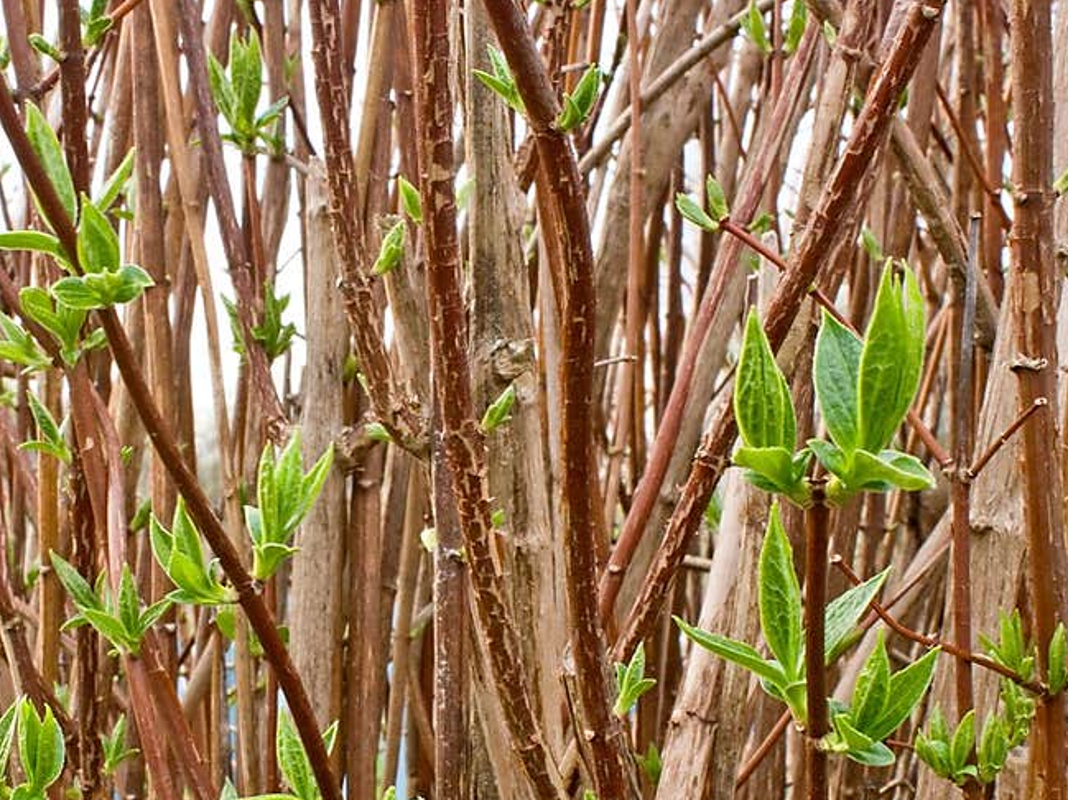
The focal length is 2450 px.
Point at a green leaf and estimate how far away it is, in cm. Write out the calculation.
Pixel: (889, 359)
Opposite edges: (872, 456), (905, 272)
Span in the image = √((905 - 872)² + (456 - 272)²) = 187 px
Actual span ≈ 3.7 cm
Depth = focal length · actual span / span in the image = 2450 · 3.7 / 187 = 48.5 cm
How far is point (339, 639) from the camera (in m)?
0.902
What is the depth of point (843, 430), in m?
0.491
